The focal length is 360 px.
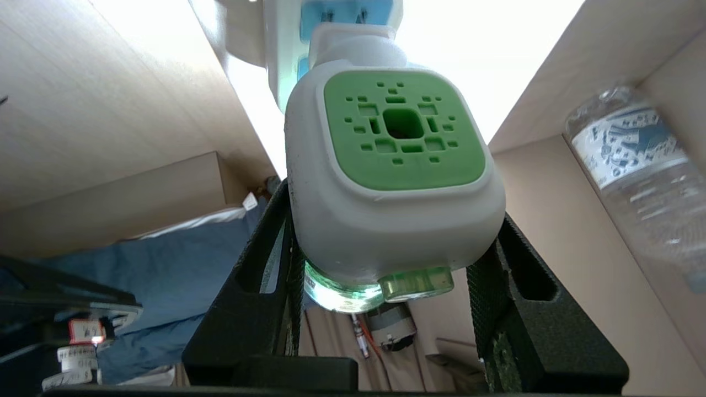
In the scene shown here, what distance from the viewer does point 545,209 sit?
378 mm

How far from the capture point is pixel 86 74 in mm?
1039

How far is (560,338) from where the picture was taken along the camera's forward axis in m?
0.075

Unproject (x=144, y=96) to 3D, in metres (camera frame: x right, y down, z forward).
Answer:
(-0.683, -0.349, 1.172)

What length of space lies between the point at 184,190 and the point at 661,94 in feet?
5.141

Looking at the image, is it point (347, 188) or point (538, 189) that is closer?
point (347, 188)

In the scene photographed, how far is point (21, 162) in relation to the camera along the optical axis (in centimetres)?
129.2

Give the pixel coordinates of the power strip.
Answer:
(287, 49)

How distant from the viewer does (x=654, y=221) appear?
32.0cm

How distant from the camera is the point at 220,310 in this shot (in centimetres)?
8.0

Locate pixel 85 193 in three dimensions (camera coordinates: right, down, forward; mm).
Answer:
(-1158, -34, 1549)

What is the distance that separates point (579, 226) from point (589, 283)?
59mm

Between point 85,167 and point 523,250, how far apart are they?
67.93 inches

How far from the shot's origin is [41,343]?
294 mm

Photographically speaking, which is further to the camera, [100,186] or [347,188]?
[100,186]

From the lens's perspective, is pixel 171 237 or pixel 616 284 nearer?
pixel 616 284

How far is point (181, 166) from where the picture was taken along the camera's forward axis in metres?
1.566

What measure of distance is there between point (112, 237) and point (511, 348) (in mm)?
1743
